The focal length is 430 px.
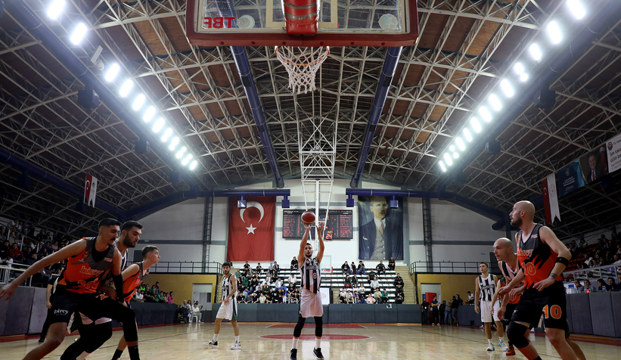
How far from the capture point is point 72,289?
452cm

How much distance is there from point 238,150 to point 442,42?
16.1m

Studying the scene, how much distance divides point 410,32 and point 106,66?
13.0m

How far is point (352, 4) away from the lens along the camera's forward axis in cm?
672

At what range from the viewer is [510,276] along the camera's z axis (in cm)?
688

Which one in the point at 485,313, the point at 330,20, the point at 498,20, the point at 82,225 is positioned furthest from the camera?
the point at 82,225

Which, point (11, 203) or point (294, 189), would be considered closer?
point (11, 203)

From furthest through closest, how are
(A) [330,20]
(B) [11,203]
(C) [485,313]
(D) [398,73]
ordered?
(B) [11,203] → (D) [398,73] → (C) [485,313] → (A) [330,20]

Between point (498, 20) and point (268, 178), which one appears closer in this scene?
point (498, 20)

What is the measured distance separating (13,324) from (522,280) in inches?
497

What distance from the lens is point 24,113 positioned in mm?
17750

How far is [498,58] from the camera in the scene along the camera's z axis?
16734 mm

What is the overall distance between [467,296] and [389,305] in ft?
28.3

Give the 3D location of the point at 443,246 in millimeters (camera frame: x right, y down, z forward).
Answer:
(9623, 4784, 31203)

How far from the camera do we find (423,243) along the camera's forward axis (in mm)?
31109

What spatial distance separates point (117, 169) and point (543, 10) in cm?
2320

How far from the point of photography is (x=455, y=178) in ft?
86.6

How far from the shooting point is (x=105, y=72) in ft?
51.5

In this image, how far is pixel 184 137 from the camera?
23281mm

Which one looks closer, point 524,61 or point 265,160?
point 524,61

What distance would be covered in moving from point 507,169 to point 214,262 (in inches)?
773

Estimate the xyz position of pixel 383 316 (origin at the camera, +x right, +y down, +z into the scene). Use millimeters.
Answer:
(3869, 7275, 23000)

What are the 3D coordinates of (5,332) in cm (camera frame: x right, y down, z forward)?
(-795, 397, 1126)
